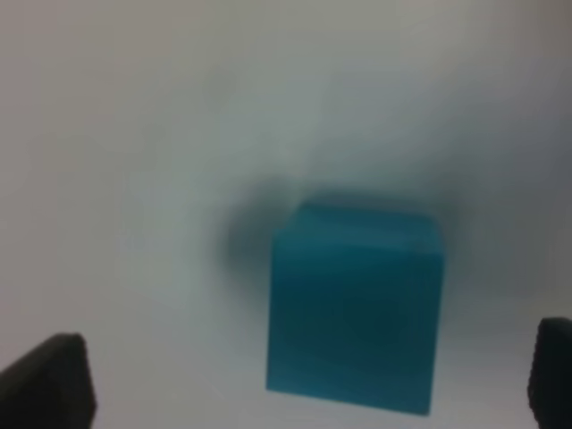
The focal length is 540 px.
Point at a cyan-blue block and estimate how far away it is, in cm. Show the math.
Location: (358, 273)
Edge pixels: (271, 299), (438, 316)
Apparent span = sqrt((438 - 271)^2 + (316 - 299)^2) = 168 px
Real span: about 3.9 cm
Distance from the camera = focal length * real span / apparent span = 540 * 3.9 / 168 = 12.5 cm
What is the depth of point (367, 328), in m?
0.127
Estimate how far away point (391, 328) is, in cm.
12.6
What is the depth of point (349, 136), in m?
0.160
